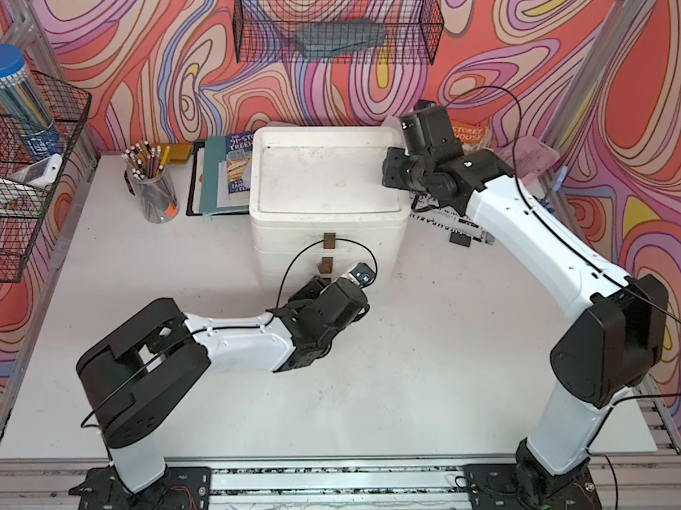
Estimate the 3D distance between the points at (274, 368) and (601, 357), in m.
0.37
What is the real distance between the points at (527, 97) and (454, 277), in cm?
49.0
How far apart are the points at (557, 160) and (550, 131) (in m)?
0.08
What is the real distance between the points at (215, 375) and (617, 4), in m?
1.03
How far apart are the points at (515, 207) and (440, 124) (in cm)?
15.5
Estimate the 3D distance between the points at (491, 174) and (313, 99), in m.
0.64
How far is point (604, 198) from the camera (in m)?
1.06
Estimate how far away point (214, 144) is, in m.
1.21
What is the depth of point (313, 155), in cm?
89.1
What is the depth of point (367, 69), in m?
1.09
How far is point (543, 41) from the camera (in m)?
1.03
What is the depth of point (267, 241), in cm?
83.2
